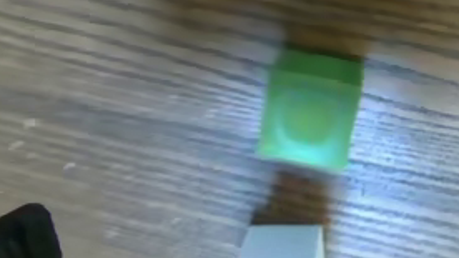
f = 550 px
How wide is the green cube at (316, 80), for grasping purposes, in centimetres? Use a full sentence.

A grasp on the green cube at (316, 80) requires a jaw opening of about 2.4 centimetres.

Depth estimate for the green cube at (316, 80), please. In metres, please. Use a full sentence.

The green cube at (316, 80) sits 0.145 metres from the camera.

